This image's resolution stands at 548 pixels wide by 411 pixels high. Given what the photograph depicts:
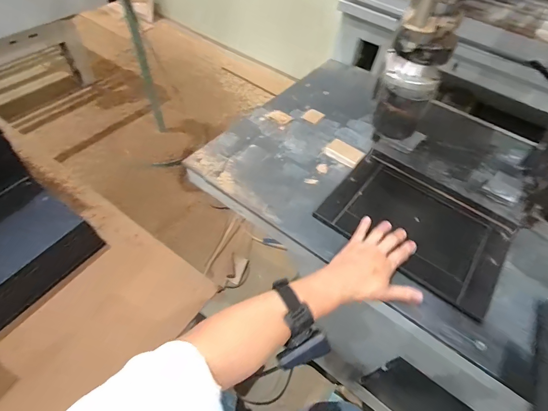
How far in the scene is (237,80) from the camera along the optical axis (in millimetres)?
2010

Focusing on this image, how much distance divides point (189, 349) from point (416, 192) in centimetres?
47.6

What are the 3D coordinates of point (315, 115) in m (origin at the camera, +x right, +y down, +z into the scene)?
(0.093, -0.201, 0.719)

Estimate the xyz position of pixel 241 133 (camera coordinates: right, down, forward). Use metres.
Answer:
(-0.067, -0.147, 0.658)

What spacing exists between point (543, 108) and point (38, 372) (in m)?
1.099

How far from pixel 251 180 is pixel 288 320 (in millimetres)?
274

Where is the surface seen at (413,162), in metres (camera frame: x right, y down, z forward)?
(0.280, -0.086, 0.643)

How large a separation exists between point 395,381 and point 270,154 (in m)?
0.942

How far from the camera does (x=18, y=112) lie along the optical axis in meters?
1.742

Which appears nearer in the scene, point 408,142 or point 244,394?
point 408,142

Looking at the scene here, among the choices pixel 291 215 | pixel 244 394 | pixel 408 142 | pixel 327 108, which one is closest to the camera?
pixel 291 215

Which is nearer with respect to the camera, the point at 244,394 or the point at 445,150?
the point at 445,150

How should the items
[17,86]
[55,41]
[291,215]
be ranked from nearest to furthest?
[291,215] → [55,41] → [17,86]

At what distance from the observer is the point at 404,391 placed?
108.7 cm

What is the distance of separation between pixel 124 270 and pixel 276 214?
0.401 m

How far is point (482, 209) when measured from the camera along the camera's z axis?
58.1 cm

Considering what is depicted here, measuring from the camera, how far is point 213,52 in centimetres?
210.5

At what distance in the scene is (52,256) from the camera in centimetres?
65.1

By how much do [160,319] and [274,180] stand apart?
1.242ft

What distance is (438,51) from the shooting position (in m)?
0.418

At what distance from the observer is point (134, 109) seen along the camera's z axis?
181.5 cm

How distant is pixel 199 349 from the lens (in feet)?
1.144

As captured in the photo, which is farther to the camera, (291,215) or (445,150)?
(445,150)
